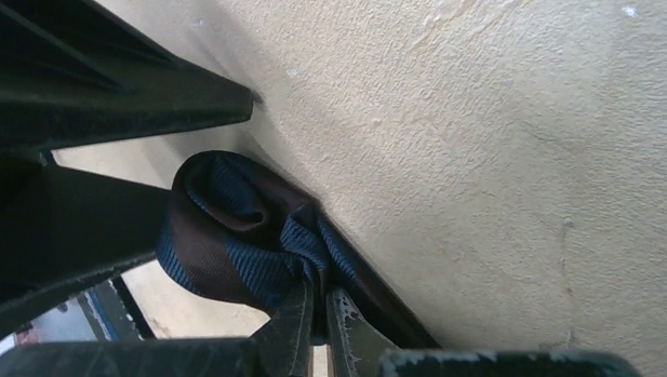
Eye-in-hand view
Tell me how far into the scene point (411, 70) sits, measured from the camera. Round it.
11 centimetres

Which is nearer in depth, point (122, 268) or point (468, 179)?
point (468, 179)

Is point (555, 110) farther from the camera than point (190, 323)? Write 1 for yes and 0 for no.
0

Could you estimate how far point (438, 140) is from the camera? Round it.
11 centimetres

